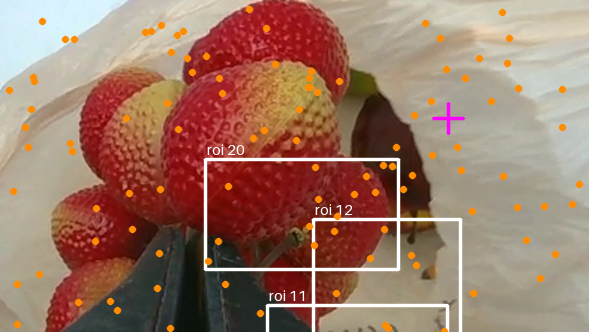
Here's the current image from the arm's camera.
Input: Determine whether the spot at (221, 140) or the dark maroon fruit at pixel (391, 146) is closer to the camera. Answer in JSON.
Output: {"value": "spot at (221, 140)"}
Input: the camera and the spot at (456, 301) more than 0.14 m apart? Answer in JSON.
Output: {"value": true}
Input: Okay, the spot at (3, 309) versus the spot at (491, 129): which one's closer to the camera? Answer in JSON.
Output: {"value": "spot at (491, 129)"}
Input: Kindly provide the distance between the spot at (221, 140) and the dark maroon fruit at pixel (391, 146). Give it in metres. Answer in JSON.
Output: {"value_m": 0.270}
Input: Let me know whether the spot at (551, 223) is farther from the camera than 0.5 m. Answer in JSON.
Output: {"value": false}
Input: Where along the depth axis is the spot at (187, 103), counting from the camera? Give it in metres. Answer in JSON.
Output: {"value_m": 0.128}
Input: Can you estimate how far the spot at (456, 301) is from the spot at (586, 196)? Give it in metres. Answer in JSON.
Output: {"value_m": 0.092}
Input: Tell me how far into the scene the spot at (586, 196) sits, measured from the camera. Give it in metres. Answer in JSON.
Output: {"value_m": 0.218}
